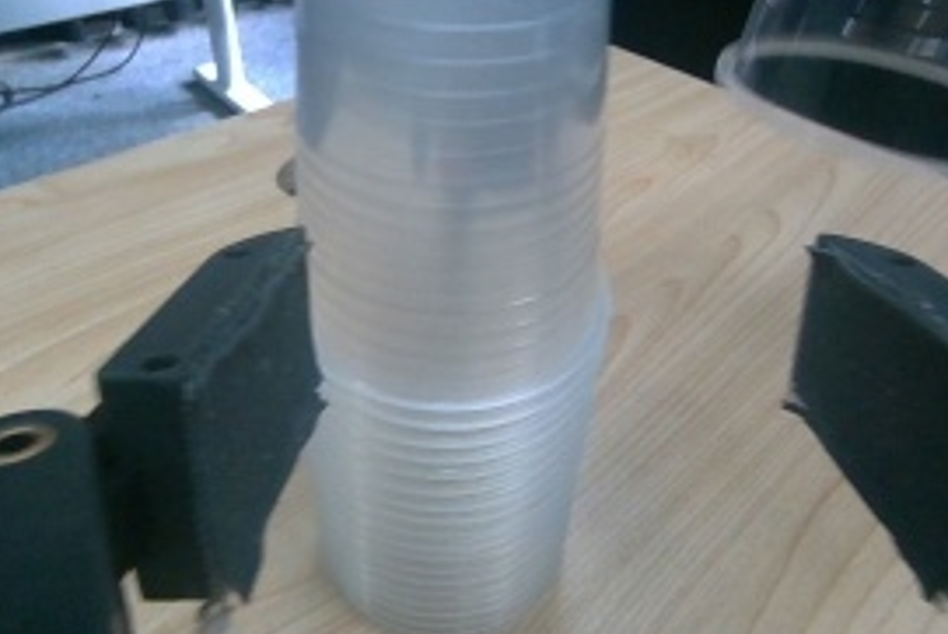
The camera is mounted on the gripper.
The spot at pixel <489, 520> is 5 centimeters above the table.
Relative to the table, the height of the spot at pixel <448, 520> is 5 centimeters.
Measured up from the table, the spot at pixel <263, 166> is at 0 centimeters.
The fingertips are 12 centimeters off the table.
